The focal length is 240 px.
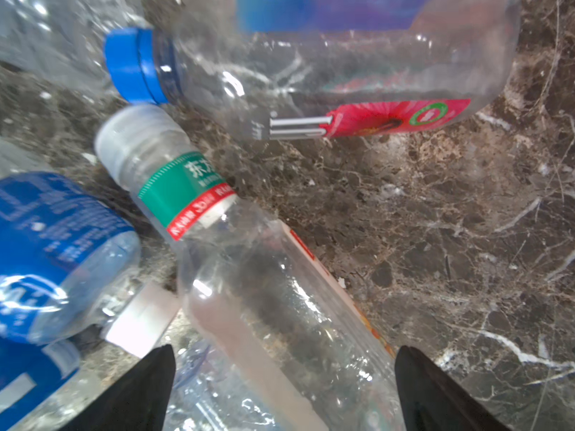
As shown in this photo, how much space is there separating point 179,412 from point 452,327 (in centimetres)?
20.1

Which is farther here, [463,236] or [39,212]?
[463,236]

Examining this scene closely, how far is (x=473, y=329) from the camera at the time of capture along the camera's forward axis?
0.180 m

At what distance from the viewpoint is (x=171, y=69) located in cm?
11.0

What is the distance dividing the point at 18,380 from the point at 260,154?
158 mm

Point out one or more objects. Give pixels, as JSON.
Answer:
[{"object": "blue-capped clear bottle", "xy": [314, 74]}, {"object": "green-and-red-banded bottle", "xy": [269, 279]}]

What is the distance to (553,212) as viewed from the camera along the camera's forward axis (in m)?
0.184

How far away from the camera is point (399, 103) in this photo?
0.359ft

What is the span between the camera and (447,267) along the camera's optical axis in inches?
6.93

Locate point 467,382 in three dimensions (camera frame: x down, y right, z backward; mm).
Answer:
(119, 136, -182)

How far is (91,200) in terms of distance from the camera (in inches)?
4.65

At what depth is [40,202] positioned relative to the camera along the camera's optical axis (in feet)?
0.324

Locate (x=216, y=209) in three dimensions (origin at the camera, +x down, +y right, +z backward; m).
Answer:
(-0.002, -0.032, -0.109)

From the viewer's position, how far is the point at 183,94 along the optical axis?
117mm

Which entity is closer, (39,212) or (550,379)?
(39,212)

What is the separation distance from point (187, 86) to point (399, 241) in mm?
156

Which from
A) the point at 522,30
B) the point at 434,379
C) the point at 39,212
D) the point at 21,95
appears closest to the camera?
the point at 434,379

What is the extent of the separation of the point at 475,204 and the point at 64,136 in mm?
274
